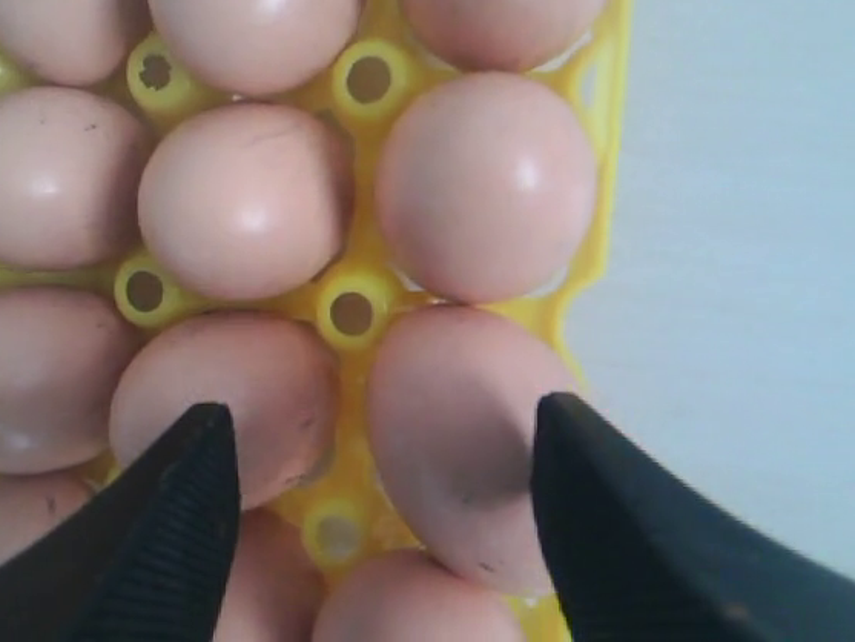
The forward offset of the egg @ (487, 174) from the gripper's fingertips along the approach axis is 3 cm.
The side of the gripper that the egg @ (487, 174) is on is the right.
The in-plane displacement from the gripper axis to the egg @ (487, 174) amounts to 2 cm right and 4 cm up.
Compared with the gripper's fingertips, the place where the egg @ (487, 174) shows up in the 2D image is higher.
